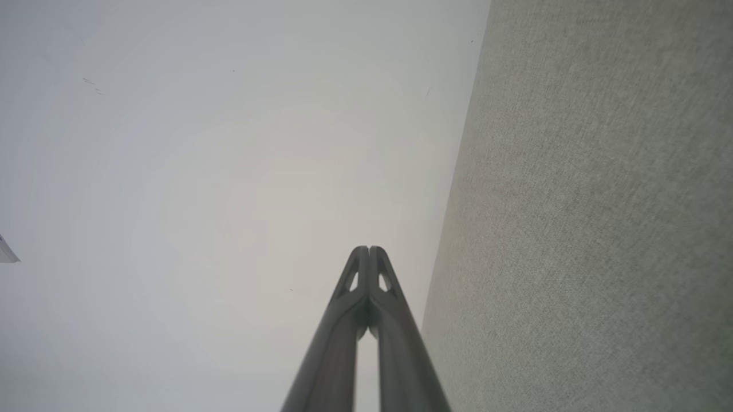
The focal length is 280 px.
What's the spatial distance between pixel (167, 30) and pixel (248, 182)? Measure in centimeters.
26.4
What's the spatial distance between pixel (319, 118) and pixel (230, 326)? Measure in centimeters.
53.6
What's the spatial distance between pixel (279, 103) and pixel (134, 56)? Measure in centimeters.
22.6
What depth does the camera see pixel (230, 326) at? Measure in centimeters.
67.6
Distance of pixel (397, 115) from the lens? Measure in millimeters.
518
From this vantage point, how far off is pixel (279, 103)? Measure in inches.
19.2
